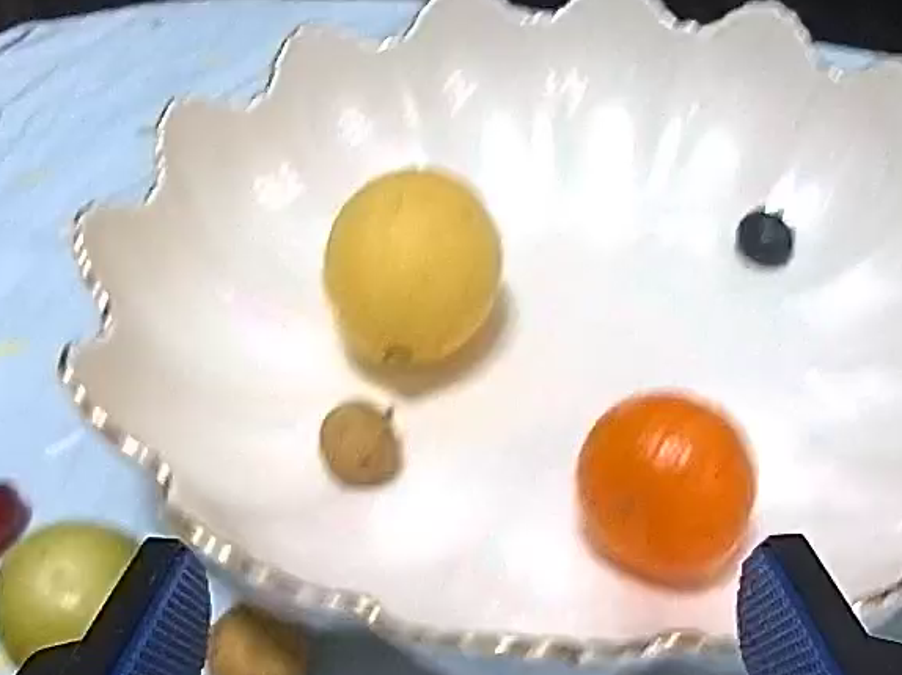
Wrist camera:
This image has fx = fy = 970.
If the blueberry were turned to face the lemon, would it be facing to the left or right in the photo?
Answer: left
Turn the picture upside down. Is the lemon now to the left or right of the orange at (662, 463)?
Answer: right
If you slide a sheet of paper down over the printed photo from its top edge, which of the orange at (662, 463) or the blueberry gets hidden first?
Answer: the blueberry
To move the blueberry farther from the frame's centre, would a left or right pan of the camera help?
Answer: left
